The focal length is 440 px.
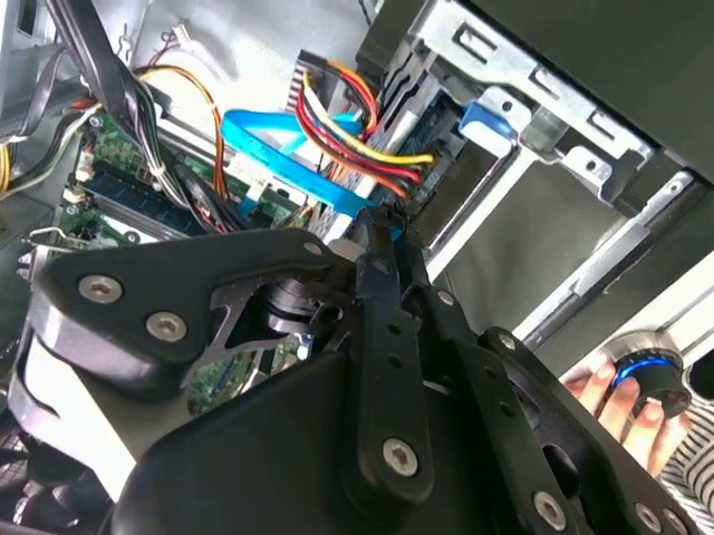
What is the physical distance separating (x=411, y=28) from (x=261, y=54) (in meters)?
0.186

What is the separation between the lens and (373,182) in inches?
6.23

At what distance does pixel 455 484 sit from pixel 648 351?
38.8 cm

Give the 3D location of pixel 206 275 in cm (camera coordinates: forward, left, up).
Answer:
(8.4, 2.8, -0.2)

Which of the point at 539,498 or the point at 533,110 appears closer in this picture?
the point at 539,498

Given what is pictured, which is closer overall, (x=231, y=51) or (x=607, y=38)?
(x=607, y=38)

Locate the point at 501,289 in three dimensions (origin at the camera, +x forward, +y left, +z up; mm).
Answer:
(234, -78, -13)

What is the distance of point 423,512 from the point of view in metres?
0.064

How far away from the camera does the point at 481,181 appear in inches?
6.06

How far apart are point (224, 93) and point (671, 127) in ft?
0.813

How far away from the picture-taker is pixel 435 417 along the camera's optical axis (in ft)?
0.273

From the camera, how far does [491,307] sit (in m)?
0.236

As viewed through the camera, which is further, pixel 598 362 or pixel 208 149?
pixel 598 362

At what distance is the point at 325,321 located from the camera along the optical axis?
0.361ft

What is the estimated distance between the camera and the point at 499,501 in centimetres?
6.7

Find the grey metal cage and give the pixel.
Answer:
[563, 127]

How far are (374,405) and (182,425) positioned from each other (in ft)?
0.093

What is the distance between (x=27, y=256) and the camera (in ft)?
0.993
